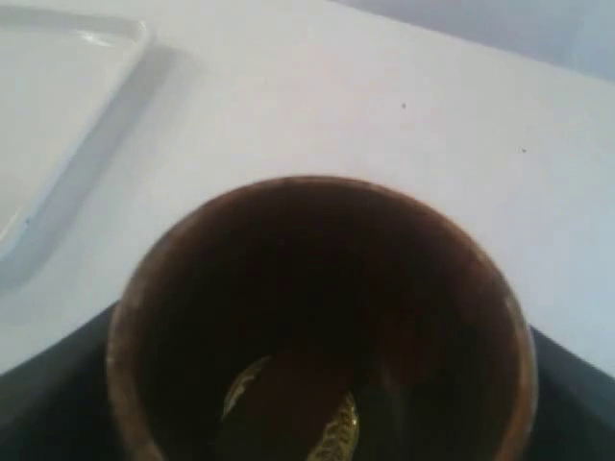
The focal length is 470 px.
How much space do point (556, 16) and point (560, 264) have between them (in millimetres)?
260

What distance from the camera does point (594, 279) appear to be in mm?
248

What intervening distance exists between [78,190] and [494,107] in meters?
0.286

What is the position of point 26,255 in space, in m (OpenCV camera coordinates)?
(-0.147, 0.024, 0.250)

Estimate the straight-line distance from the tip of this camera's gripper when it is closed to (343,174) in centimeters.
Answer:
18.7

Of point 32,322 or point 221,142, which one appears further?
point 221,142

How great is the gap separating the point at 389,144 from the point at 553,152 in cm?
10.7

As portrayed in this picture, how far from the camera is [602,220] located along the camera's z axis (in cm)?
27.6

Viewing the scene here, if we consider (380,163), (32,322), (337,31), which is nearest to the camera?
(32,322)

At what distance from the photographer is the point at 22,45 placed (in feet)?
1.259

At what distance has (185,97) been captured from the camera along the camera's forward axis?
348 millimetres

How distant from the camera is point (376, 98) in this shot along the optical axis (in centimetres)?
35.0

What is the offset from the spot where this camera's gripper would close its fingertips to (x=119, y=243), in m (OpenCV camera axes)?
(-0.103, -0.015, 0.139)

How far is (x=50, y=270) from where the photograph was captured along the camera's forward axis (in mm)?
246

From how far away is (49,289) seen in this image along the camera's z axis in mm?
238

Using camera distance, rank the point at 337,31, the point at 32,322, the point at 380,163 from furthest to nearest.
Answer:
the point at 337,31 > the point at 380,163 > the point at 32,322

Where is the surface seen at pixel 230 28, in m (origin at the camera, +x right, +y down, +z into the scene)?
(-0.067, -0.158, 0.415)

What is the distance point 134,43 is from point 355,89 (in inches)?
7.22

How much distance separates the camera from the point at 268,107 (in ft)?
1.123

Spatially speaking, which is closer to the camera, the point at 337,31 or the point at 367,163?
the point at 367,163

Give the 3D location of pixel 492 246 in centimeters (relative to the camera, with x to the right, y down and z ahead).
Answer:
(10.2, 2.0, 26.0)

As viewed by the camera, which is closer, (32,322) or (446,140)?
(32,322)

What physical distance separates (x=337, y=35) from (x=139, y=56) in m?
0.165

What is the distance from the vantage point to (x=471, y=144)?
1.040 ft

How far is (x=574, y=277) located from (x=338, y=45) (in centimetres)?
25.6

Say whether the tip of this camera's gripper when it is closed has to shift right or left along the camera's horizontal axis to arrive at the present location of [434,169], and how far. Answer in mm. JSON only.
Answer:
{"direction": "right", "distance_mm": 79}
